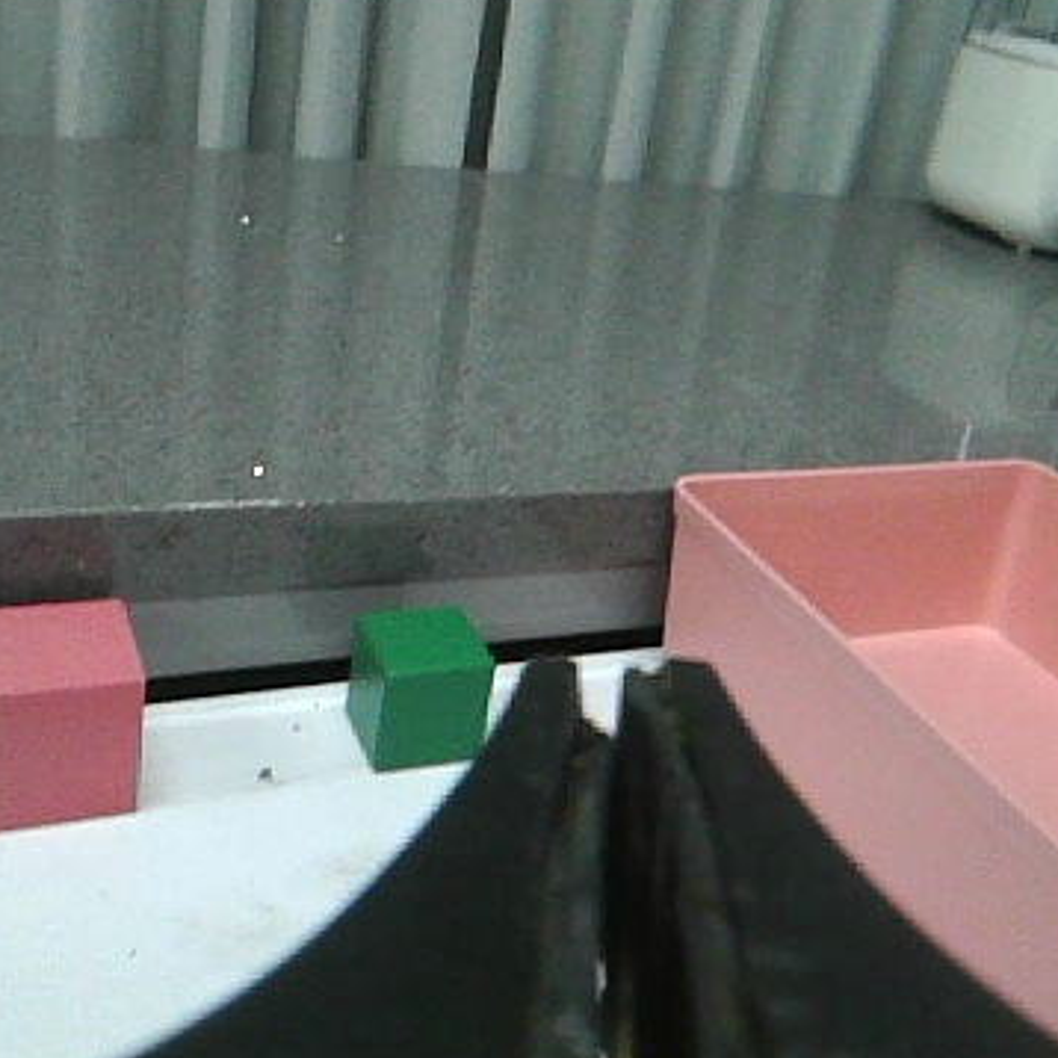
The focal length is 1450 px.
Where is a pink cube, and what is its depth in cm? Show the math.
Location: (51, 684)
Edges: (44, 604), (59, 819)
Apparent size = √((59 - 44)² + (819 - 604)²) = 216 px
Actual size ≈ 8.2 cm
Depth = focal length × actual size / apparent size = 1450 × 8.2 / 216 = 55.0 cm
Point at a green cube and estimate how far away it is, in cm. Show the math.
Location: (418, 663)
Edges: (416, 608), (425, 765)
Apparent size = √((425 - 416)² + (765 - 608)²) = 157 px
Actual size ≈ 6.7 cm
Depth = focal length × actual size / apparent size = 1450 × 6.7 / 157 = 61.9 cm
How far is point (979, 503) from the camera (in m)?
0.79
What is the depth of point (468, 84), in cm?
122.7
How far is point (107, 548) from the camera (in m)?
0.59
